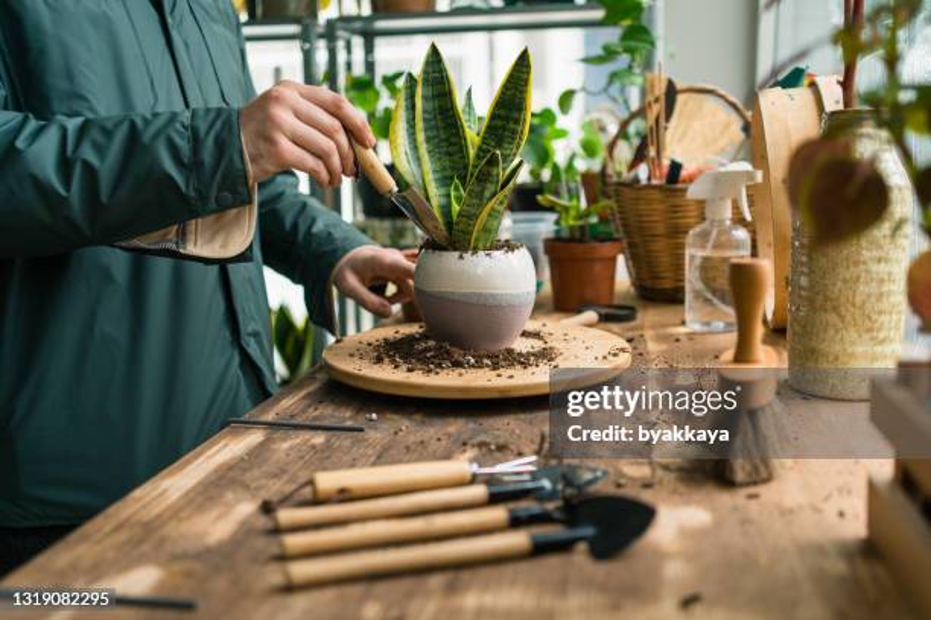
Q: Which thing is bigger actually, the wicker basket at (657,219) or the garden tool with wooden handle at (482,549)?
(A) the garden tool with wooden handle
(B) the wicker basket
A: B
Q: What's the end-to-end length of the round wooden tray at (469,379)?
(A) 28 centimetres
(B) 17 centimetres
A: A
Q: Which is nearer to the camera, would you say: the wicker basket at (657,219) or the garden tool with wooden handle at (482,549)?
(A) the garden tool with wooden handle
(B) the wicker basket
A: A
